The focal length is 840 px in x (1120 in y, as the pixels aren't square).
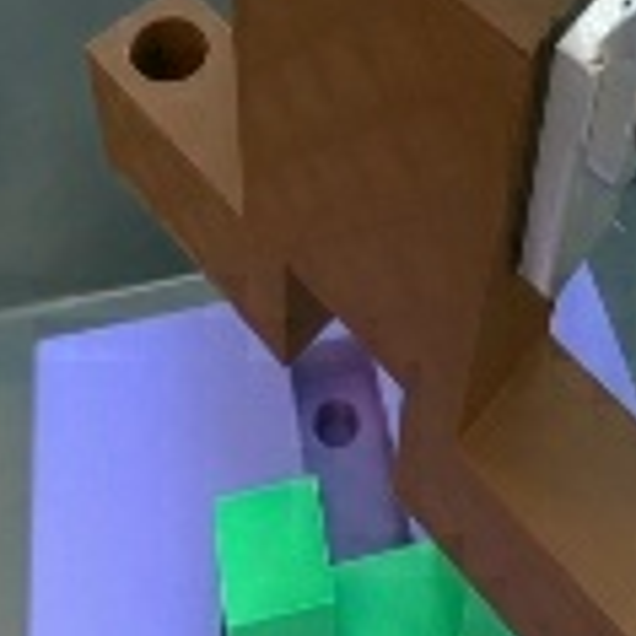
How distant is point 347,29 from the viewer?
12.7cm

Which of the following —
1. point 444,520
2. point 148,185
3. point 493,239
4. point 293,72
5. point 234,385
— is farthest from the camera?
point 234,385

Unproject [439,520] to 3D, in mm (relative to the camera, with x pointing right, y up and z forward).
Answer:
(25, -31, 174)

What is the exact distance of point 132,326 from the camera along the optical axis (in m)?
0.344

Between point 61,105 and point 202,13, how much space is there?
181mm

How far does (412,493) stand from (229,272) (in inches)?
2.33

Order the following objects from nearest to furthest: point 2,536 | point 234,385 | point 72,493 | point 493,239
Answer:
point 493,239 < point 72,493 < point 234,385 < point 2,536

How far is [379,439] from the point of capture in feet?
1.119

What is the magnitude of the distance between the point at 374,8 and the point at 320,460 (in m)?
0.229

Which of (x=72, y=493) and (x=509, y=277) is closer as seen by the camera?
(x=509, y=277)

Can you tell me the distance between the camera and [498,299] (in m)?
0.136

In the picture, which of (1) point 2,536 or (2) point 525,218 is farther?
(1) point 2,536

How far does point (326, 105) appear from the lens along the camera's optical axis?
14.1 centimetres

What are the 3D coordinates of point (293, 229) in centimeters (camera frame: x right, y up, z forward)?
(-0.5, 1.3, 16.7)

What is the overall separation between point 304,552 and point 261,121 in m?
0.109

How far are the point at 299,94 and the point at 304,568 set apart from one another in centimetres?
12.0

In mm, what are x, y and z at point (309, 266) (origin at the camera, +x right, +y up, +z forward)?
(-1, 8, 170)

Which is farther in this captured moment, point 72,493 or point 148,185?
point 72,493

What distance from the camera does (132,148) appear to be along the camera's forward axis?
0.212 metres

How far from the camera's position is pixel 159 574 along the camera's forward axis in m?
0.293

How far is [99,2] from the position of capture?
358 mm

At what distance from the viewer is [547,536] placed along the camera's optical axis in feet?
0.491

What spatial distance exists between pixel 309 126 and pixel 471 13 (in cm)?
4.5
